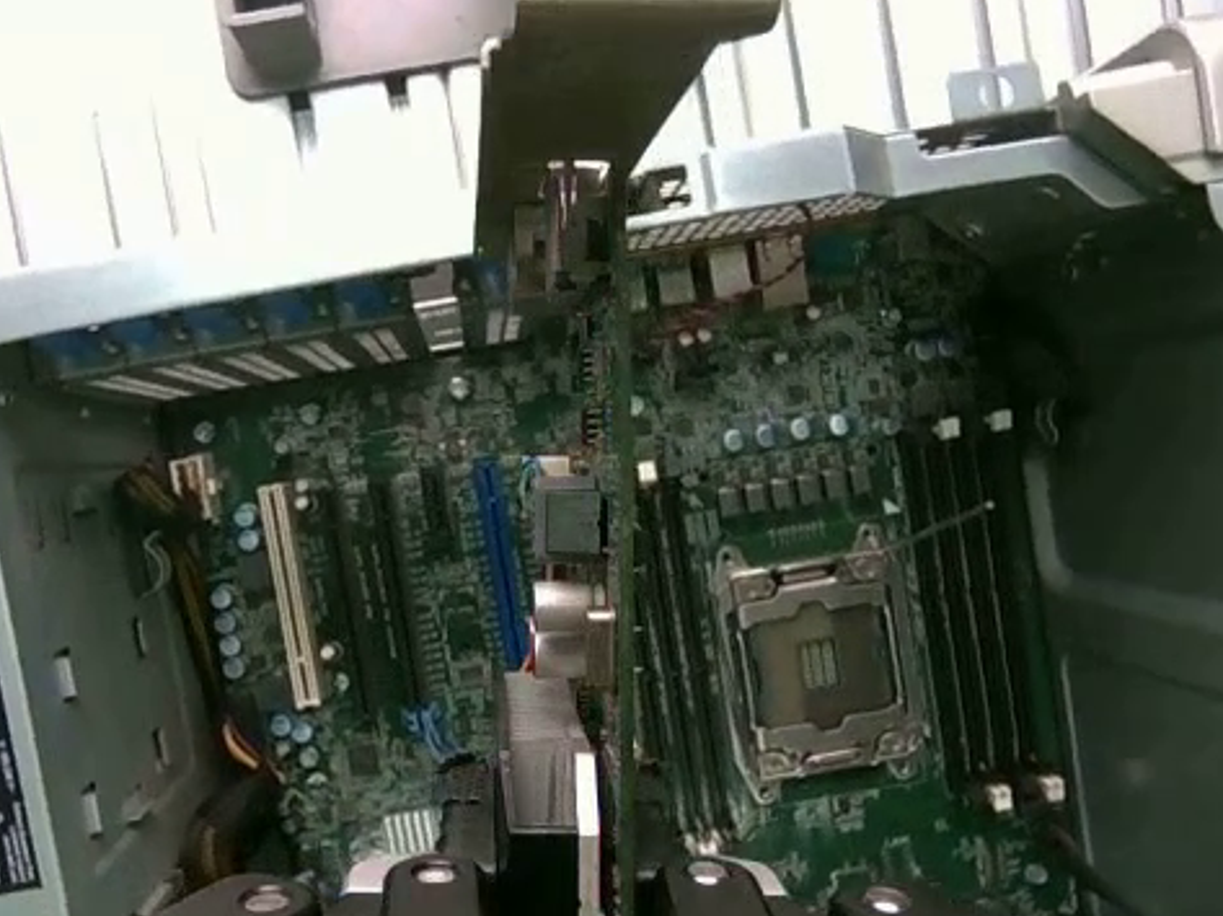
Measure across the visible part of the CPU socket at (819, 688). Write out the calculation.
Physical size ≈ 8.1 cm
Edge pixels: (797, 565), (834, 769)
Size in the image = √((834 − 797)² + (769 − 565)²) = 207 px
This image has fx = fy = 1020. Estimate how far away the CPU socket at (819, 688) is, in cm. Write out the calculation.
Depth = focal length × physical size / size in the image = 1020 × 8.1 / 207 = 39.9 cm
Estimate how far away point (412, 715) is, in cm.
39.4
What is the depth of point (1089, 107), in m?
0.250
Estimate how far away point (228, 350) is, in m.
0.290
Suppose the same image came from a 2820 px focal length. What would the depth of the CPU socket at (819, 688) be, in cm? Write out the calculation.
Depth = focal length × physical size / size in the image = 2820 × 8.1 / 207 = 110.3 cm
